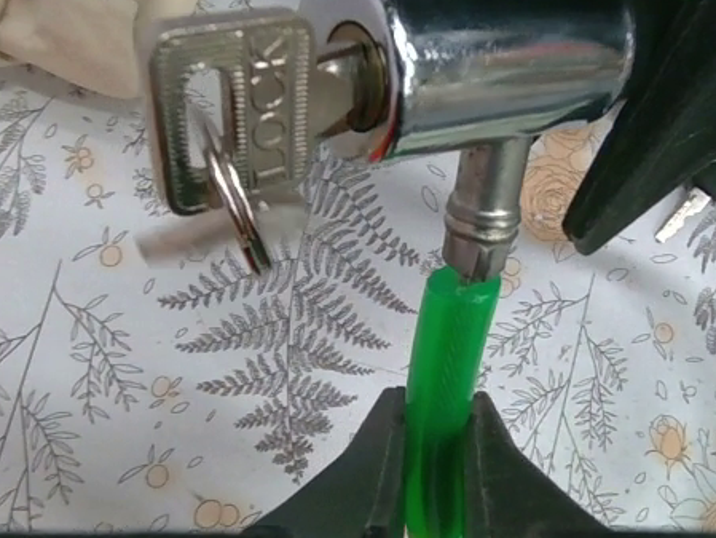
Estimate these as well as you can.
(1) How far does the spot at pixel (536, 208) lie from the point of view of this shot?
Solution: The spot at pixel (536, 208) sits about 303 mm away.
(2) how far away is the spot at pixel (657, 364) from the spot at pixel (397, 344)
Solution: 117 mm
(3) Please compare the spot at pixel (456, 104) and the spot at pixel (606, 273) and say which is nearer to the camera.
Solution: It looks like the spot at pixel (456, 104) is nearer.
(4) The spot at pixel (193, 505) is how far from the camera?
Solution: About 265 mm from the camera.
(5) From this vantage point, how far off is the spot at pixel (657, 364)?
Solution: 289 mm.
